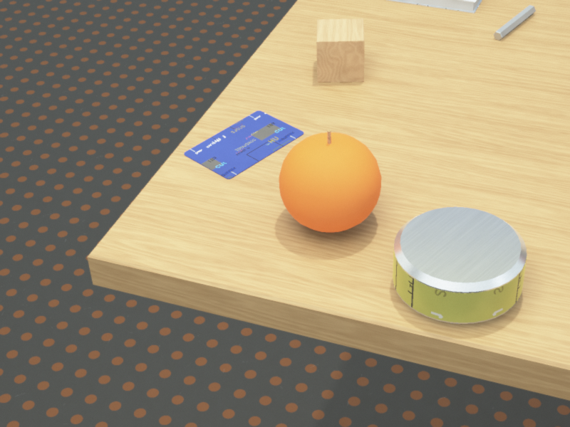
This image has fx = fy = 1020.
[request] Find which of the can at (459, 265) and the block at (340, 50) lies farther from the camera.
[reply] block
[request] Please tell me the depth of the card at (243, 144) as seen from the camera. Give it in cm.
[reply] 81.6
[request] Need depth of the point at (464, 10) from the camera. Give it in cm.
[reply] 98.5
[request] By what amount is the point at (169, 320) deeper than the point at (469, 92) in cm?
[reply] 115.8
